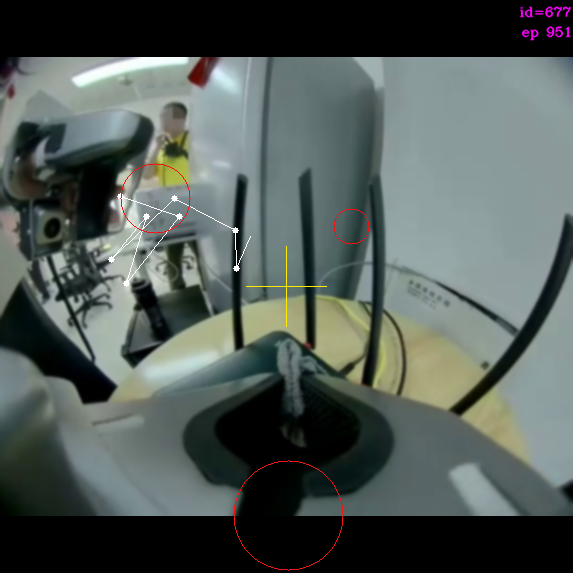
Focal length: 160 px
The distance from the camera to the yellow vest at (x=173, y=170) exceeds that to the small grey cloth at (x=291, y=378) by 69.0 centimetres.
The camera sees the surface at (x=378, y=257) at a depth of 10.3 centimetres.
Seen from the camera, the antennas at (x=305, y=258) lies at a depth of 14.9 centimetres.
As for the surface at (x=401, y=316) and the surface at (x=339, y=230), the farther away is the surface at (x=339, y=230).
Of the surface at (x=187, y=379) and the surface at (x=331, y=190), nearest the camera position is the surface at (x=187, y=379).
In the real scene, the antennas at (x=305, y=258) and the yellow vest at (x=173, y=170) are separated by 120.4 centimetres, point to point.
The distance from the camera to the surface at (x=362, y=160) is 44.5 centimetres.
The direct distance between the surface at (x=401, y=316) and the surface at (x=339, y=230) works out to 35.8 centimetres.
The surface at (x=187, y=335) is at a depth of 23.3 centimetres.
